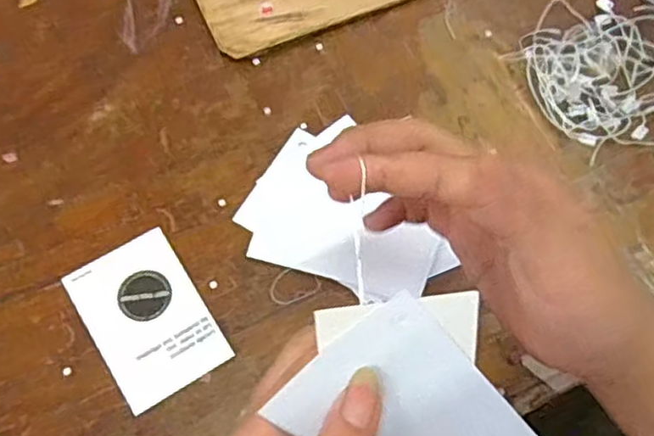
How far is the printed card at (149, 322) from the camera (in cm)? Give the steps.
Edge pixels: (110, 252), (186, 388)
Real size ≈ 8.7 cm
Size in pixels = √((186 − 110)² + (388 − 252)²) = 156 px
Focal length ≈ 680 px
Distance from the camera = focal length × real size ÷ size in pixels = 680 × 8.7 ÷ 156 = 37.9 cm
